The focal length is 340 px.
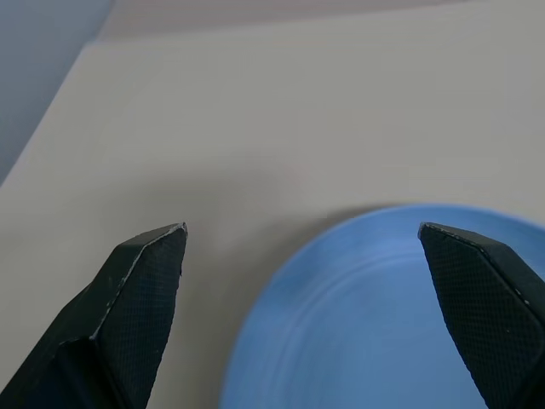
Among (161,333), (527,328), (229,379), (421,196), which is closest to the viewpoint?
(527,328)

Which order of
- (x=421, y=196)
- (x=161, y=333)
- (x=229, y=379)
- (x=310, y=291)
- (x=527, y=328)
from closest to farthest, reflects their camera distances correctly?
(x=527, y=328) < (x=161, y=333) < (x=229, y=379) < (x=310, y=291) < (x=421, y=196)

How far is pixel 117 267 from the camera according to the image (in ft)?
0.23

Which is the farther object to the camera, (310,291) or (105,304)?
(310,291)

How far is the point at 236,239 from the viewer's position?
7.54 inches

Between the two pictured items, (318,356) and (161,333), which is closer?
(161,333)

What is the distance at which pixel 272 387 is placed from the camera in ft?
0.47

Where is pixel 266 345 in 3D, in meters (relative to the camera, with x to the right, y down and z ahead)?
(-0.002, 0.062, 0.148)

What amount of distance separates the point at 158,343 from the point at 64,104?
0.31 meters

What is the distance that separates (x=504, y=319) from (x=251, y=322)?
0.10 meters

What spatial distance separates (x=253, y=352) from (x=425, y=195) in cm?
13.5

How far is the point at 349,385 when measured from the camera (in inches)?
5.67

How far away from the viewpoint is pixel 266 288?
0.16 m

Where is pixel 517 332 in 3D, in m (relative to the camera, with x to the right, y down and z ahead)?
(0.046, 0.024, 0.062)

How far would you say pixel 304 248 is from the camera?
0.17 m

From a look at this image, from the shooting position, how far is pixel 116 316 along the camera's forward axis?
6.1cm

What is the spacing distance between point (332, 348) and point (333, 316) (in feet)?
0.05

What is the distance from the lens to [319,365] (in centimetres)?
14.9

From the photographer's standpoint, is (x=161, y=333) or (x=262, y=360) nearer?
(x=161, y=333)

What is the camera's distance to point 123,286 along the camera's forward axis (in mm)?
64

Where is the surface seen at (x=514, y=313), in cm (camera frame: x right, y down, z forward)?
(4.6, 2.1, 6.2)

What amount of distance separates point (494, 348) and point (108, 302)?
7.8cm

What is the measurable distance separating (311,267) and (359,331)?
37mm
